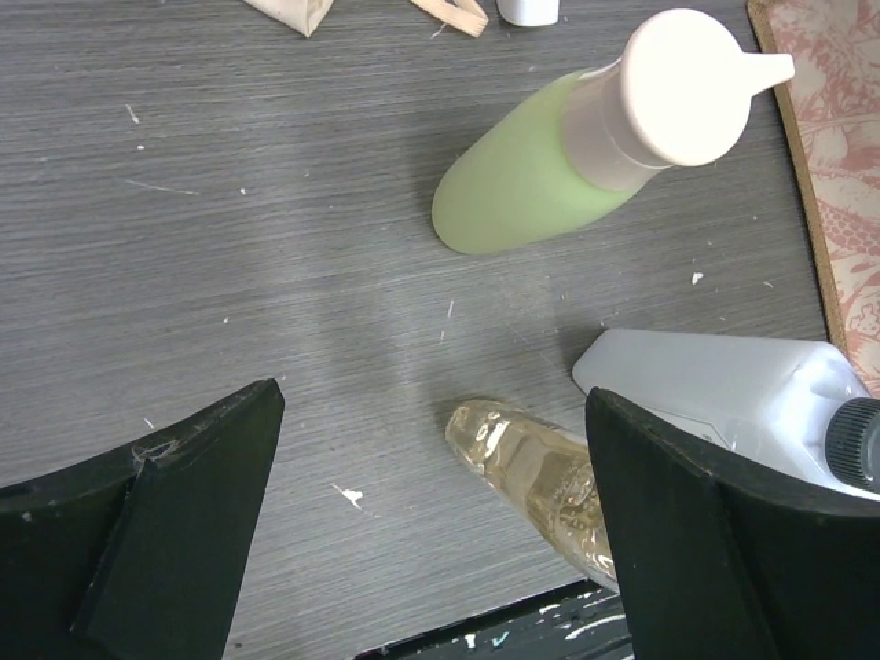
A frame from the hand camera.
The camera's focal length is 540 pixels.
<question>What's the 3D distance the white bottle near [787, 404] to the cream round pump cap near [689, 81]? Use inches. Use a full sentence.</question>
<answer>Measured in 3D, the distance from the white bottle near [787, 404] to the cream round pump cap near [689, 81] is 5.0 inches.</answer>
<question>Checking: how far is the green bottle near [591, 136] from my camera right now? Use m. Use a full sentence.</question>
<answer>The depth of the green bottle near [591, 136] is 0.183 metres.</answer>
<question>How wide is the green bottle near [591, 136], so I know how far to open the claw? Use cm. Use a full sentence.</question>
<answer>To grasp the green bottle near [591, 136], the gripper must open about 5.0 centimetres.</answer>
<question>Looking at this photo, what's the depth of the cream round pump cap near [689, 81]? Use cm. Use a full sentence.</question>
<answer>The cream round pump cap near [689, 81] is at a depth of 16.5 centimetres.</answer>
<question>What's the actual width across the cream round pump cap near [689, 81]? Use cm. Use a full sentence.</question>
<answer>The physical width of the cream round pump cap near [689, 81] comes out to 4.6 centimetres.</answer>
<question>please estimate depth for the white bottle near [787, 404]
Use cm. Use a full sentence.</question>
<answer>In this image, the depth of the white bottle near [787, 404] is roughly 20.8 centimetres.</answer>
